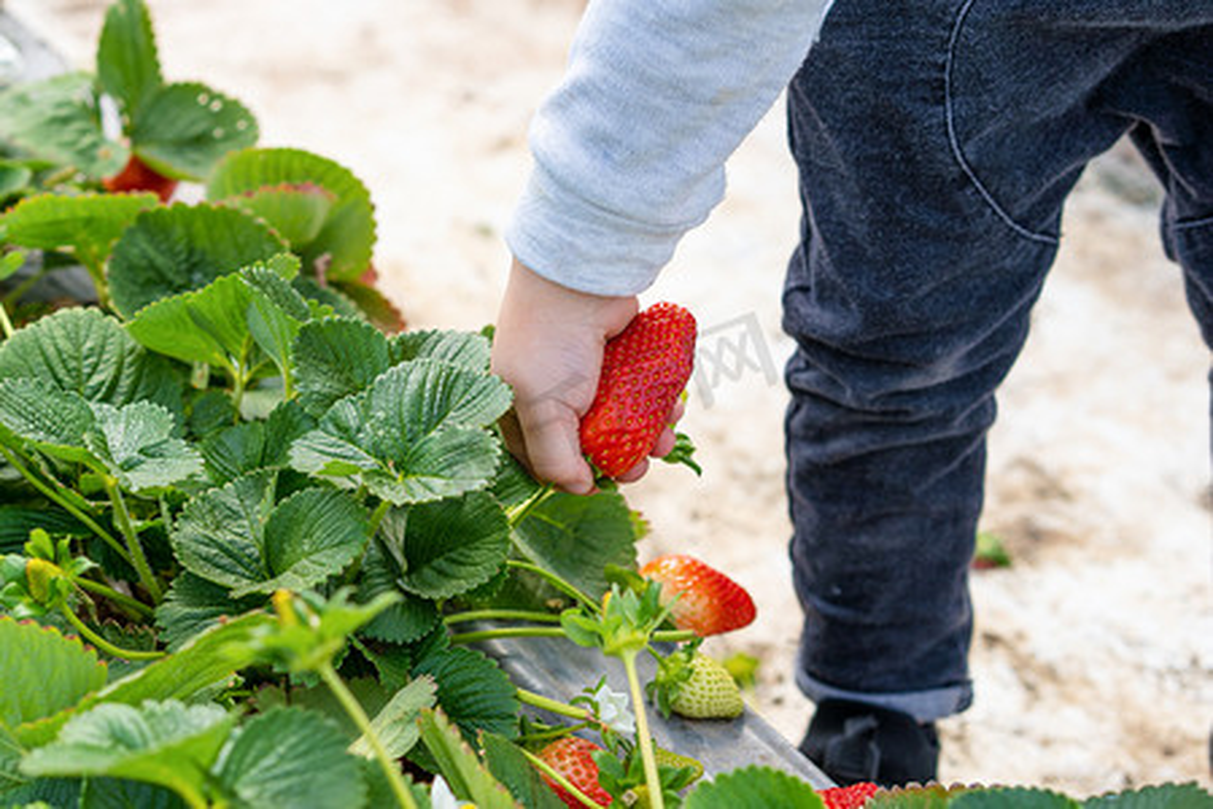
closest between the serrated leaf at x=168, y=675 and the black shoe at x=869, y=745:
serrated leaf
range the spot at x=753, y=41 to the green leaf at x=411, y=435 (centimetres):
15.1
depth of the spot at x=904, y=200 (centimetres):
69.9
